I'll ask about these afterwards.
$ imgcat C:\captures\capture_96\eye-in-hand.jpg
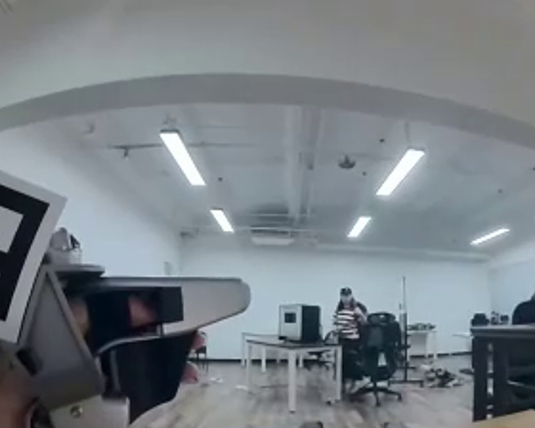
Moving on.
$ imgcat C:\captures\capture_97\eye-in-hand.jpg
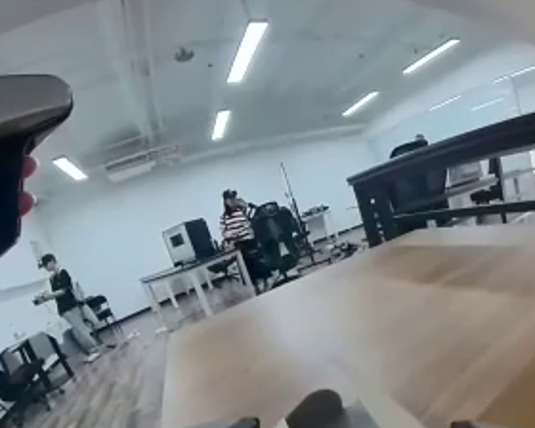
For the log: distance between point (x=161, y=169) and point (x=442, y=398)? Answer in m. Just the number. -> 6.73
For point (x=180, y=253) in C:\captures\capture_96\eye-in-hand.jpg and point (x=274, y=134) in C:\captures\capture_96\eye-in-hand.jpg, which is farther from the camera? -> point (x=180, y=253) in C:\captures\capture_96\eye-in-hand.jpg
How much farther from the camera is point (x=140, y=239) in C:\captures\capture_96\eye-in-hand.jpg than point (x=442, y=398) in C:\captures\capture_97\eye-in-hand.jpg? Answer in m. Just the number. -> 5.03
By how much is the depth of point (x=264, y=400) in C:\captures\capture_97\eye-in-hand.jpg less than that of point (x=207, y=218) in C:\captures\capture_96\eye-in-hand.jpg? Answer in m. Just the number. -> 6.08
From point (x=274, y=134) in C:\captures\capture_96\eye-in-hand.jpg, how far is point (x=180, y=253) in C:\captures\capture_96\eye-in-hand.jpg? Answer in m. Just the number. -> 3.66
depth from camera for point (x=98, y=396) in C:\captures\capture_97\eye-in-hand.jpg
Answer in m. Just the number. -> 2.32
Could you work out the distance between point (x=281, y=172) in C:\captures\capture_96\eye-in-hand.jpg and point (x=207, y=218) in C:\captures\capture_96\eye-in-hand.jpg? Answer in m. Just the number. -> 2.21
